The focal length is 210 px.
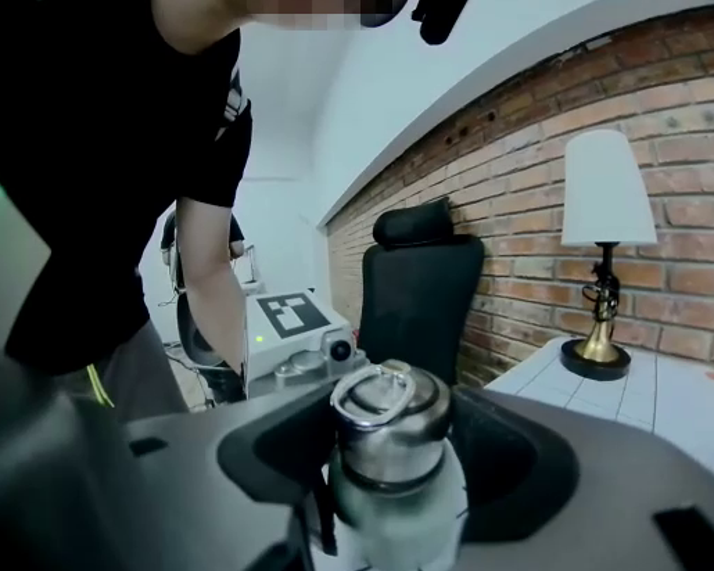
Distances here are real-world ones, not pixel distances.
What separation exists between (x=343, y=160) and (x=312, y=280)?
169.0cm

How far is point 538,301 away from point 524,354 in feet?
0.51

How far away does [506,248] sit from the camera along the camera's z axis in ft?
1.58

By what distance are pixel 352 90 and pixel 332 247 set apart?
1669 mm

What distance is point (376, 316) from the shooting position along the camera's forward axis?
878mm

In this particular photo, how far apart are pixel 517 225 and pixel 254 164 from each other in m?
2.97

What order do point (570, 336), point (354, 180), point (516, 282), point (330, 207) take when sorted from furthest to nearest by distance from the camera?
point (330, 207)
point (354, 180)
point (516, 282)
point (570, 336)

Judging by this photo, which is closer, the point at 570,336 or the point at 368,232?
the point at 570,336

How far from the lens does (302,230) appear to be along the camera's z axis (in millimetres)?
2639

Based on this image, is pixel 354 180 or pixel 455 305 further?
pixel 354 180

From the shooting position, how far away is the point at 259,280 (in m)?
2.58

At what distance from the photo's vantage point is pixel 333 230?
94.22 inches

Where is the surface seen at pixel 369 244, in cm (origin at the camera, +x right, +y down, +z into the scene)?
(8.3, -28.1, 141.7)

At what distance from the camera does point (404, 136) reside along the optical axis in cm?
70.5

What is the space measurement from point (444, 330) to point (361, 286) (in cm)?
109.0

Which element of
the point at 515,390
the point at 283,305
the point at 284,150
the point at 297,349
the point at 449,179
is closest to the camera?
the point at 297,349

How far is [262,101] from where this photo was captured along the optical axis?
2173 mm

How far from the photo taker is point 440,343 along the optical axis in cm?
61.5

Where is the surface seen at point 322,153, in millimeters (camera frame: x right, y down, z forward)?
(-379, -1316, 1895)

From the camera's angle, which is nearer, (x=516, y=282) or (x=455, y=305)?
(x=516, y=282)

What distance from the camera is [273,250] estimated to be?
2579mm

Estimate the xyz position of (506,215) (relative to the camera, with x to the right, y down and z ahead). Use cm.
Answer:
(40.8, -19.6, 46.9)

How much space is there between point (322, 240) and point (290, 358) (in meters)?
2.66
